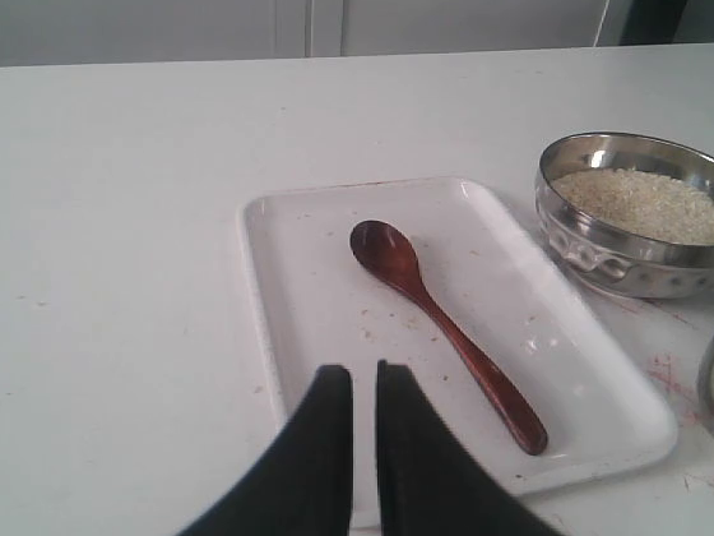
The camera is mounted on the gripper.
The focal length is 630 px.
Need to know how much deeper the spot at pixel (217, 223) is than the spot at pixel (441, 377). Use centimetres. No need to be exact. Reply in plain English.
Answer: Around 11 cm, I think.
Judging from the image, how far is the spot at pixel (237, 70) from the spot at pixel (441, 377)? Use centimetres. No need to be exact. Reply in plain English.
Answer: Roughly 47 cm.
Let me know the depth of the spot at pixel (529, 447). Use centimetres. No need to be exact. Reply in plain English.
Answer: 37 cm from the camera.
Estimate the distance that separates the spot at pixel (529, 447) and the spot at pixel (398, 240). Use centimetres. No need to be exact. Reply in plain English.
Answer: Best guess: 17 cm.
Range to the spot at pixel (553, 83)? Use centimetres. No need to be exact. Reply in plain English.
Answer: The spot at pixel (553, 83) sits about 74 cm away.
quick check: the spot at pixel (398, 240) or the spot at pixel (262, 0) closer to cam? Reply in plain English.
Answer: The spot at pixel (398, 240) is in front.
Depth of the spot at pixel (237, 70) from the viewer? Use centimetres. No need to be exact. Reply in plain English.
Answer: The camera is 71 cm from the spot at pixel (237, 70).
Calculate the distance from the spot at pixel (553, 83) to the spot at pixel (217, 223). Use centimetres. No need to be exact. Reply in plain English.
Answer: About 46 cm apart.
